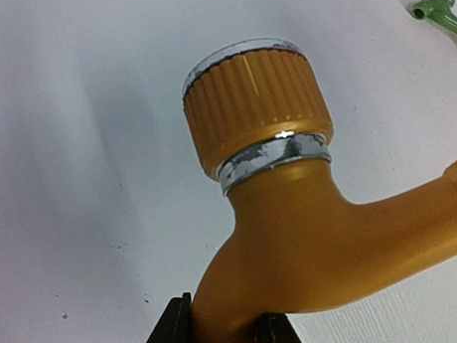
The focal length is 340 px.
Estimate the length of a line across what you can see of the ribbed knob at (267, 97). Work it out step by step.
Real span ≈ 3.4 cm
Endpoints: (189, 124), (315, 81)
Span in pixels = sqrt((315 - 189)^2 + (124 - 81)^2) = 133 px
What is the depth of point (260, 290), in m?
0.072
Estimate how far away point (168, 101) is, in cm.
24.6
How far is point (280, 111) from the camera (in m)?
0.076
